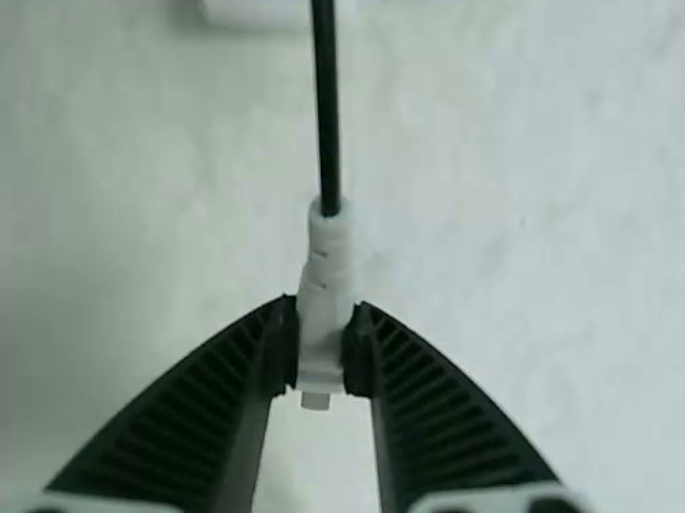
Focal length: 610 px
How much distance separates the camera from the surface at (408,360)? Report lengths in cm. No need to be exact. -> Around 11 cm.
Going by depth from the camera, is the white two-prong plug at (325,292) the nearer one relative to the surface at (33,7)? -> Yes.
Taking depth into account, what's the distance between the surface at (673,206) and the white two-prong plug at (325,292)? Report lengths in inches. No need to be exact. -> Around 6 in.
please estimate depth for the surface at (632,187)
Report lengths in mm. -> Around 220 mm.
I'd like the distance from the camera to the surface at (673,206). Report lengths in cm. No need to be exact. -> Around 22 cm.
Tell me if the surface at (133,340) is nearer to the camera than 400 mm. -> Yes.
